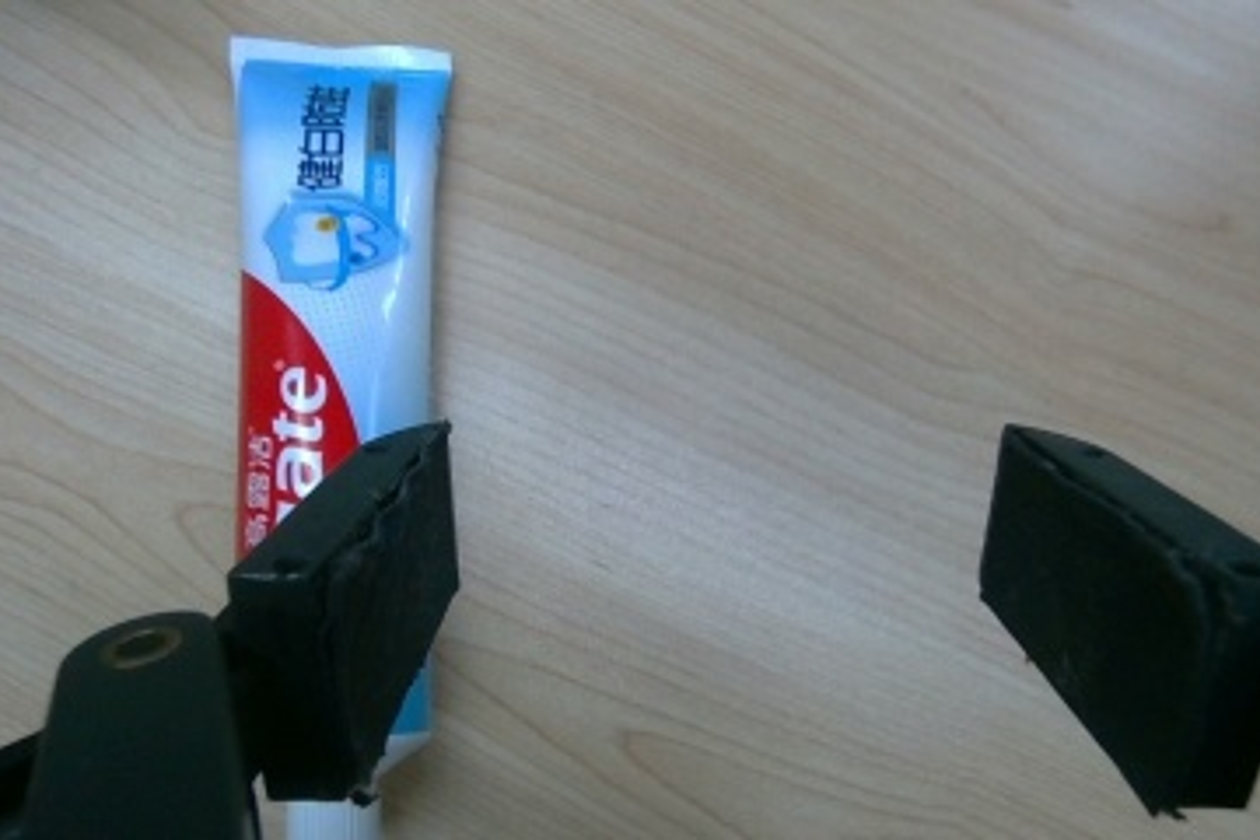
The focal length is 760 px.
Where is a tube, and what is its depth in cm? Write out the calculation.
Pixel: (334, 299)
Edges: (243, 299), (428, 299)
Size in the image = 428 - 243 = 185 px
Physical size ~ 4.1 cm
Depth = focal length * physical size / size in the image = 760 * 4.1 / 185 = 16.8 cm
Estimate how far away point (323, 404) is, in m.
0.162
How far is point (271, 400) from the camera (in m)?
0.161
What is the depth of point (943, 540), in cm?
20.4
